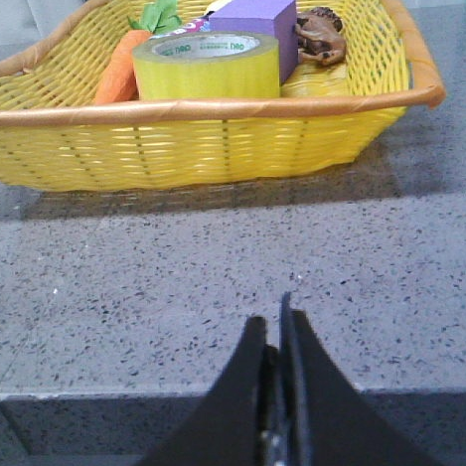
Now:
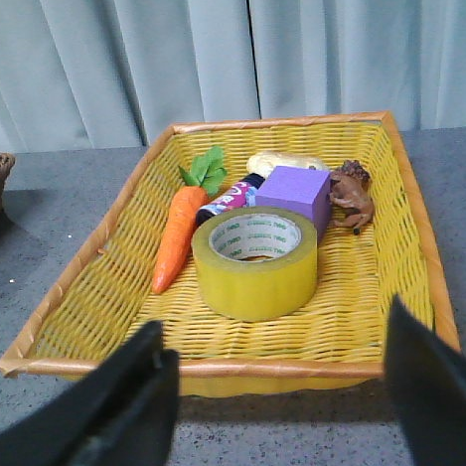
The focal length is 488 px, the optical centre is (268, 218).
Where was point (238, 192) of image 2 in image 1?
[192, 26]
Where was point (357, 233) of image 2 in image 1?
[327, 69]
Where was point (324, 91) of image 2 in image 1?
out of view
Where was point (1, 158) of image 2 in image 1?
out of view
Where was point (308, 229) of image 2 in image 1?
[268, 39]
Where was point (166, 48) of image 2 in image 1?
out of view
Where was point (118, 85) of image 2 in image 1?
out of view
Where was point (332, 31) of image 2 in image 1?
out of view
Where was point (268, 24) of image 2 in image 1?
out of view
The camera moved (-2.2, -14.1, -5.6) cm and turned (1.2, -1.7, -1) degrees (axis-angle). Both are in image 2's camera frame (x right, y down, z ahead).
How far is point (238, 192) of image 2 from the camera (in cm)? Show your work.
Same point in image 1: (192, 26)
Lens distortion: small
Without the rotation = (192, 26) rotated by (-1.2, 1.7, 1) degrees = (211, 37)
Shift in y = 37 - 192 = -155 px
Pixels from centre = 37 - 218 = -181 px
Depth = (focal length * move down - pixels from centre * move ahead) / shift = (488 * (-14.1) - (-181) * (-5.6)) / (-155) = (-6880.8 - 1013.6) / (-155) = -7894.4 / (-155) = 50.9 cm
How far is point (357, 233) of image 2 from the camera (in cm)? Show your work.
Same point in image 1: (327, 69)
Lens distortion: small
Without the rotation = (327, 69) rotated by (-1.2, 1.7, 1) degrees = (344, 81)
Shift in y = 81 - 233 = -152 px
Pixels from centre = 81 - 218 = -137 px
Depth = (focal length * move down - pixels from centre * move ahead) / shift = (488 * (-14.1) - (-137) * (-5.6)) / (-152) = (-6880.8 - 767.2) / (-152) = -7648 / (-152) = 50.3 cm
